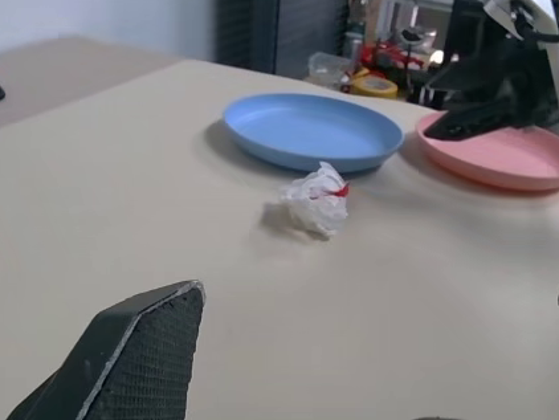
What's the depth to the spot at pixel column 294, row 109? -> About 654 mm.
What's the depth to the spot at pixel column 322, row 129? -> About 603 mm.
What's the depth to the spot at pixel column 64, row 410? -> About 61 mm.
What's the depth to the spot at pixel column 441, row 407? -> About 253 mm.
What's the depth to the spot at pixel column 284, row 158? -> About 494 mm.
